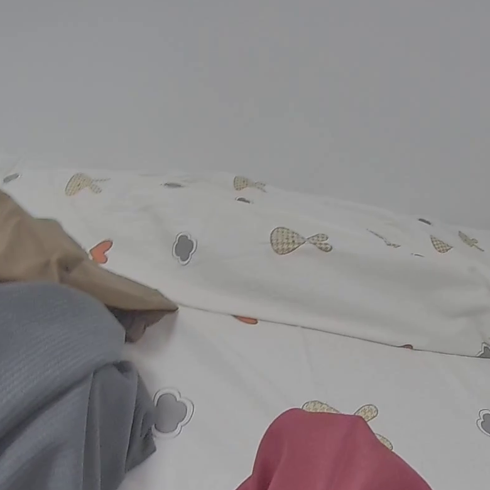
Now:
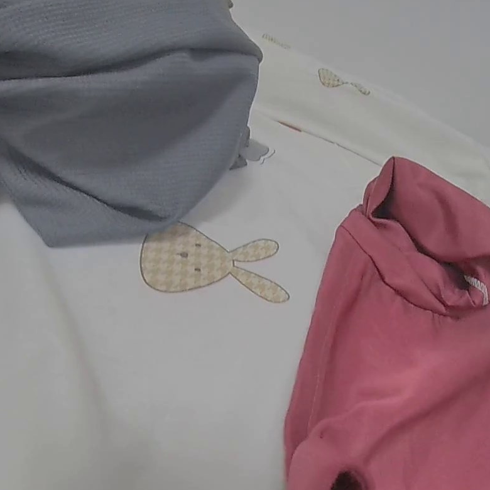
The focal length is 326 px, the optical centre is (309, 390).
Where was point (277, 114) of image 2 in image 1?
[230, 302]
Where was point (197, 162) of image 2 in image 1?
out of view
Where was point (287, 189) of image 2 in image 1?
[196, 486]
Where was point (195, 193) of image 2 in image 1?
out of view
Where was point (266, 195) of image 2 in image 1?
out of view
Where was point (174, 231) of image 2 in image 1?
out of view
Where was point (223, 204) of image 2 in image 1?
out of view
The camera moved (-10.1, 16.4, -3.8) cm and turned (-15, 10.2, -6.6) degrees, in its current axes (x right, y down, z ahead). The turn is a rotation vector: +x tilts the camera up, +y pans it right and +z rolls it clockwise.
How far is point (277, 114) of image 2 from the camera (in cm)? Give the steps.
Match in image 1: (230, 302)
Lens distortion: too large to triangulate
Depth: about 36.8 cm
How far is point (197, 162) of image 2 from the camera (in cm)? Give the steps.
Match in image 1: out of view, so can't triangulate
Depth: about 15.3 cm
